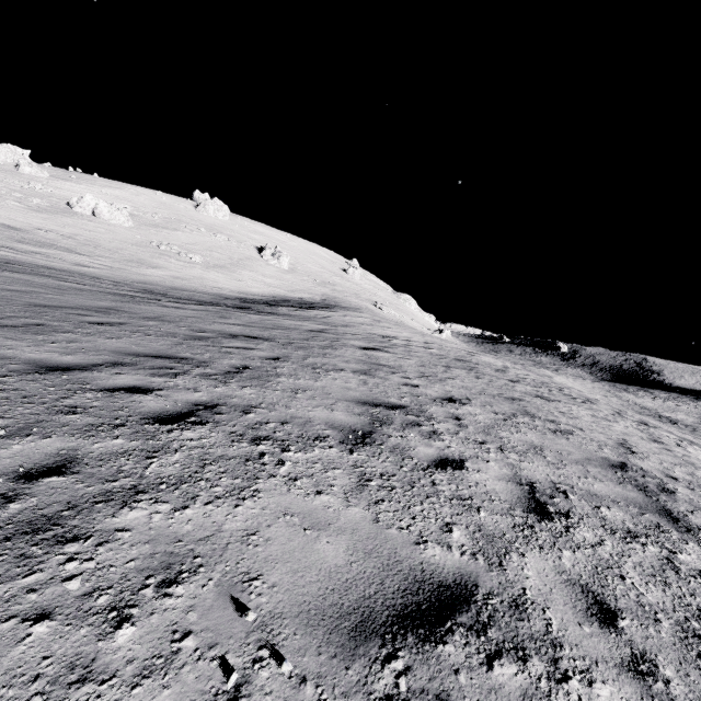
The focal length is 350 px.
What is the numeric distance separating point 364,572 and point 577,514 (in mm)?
2968

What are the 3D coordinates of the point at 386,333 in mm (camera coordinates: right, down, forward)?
(2095, -999, 20625)

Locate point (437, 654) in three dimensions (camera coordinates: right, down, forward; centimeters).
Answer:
(46, 161, 186)

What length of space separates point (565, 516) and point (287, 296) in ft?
140

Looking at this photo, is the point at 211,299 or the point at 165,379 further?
the point at 211,299

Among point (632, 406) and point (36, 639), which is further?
point (632, 406)

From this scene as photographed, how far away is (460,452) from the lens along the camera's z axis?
487 cm

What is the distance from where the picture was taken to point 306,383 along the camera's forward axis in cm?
642

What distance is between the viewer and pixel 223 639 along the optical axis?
1.66 m

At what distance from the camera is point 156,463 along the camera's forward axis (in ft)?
9.64

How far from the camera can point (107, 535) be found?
2.11 m

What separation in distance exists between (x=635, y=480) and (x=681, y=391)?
322 feet

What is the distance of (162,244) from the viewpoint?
4419 cm

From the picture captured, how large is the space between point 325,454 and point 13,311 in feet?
26.4

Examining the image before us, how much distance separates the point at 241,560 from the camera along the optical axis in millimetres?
2143

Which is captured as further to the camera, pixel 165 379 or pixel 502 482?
pixel 165 379

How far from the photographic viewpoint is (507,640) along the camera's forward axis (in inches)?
80.9

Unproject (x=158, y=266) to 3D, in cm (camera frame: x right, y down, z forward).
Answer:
(-2009, -876, 3662)

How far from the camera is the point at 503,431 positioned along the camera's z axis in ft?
21.4

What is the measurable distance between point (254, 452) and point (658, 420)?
54.6 m

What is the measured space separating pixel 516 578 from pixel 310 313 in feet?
73.1

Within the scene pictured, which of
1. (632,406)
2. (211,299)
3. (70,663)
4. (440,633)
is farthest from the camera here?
(632,406)

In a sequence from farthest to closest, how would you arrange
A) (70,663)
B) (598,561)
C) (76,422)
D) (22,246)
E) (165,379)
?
(22,246), (165,379), (76,422), (598,561), (70,663)
